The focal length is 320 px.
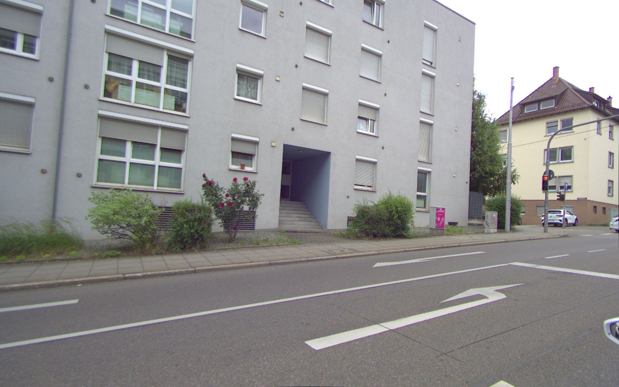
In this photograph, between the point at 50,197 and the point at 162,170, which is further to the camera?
the point at 162,170

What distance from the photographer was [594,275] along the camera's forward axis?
6.43 metres

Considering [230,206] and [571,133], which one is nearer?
[230,206]

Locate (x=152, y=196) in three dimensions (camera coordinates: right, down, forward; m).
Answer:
(-5.60, 0.03, 11.15)

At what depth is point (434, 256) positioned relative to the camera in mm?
8982

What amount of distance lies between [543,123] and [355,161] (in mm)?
30013

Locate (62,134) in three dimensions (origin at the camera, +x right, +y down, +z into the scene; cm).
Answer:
(-775, -183, 984)

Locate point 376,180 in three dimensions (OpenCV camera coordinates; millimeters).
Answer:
(3364, -790, 16482)

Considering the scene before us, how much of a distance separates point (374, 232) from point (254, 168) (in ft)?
18.6

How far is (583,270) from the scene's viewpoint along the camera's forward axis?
7104mm

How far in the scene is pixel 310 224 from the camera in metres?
14.9

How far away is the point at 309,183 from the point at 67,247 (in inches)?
407

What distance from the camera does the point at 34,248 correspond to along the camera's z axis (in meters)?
7.90

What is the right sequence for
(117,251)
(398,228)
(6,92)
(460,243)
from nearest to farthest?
(117,251), (6,92), (460,243), (398,228)

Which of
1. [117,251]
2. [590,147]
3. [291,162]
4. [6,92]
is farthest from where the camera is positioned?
[590,147]

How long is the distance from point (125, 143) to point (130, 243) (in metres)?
3.60

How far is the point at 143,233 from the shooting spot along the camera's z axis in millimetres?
9088

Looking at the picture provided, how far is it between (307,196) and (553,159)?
30937 mm

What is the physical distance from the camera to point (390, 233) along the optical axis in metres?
13.5

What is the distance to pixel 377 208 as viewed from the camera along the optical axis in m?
12.7

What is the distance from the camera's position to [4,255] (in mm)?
7510

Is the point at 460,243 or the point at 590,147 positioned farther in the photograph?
the point at 590,147

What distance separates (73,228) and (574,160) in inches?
1591
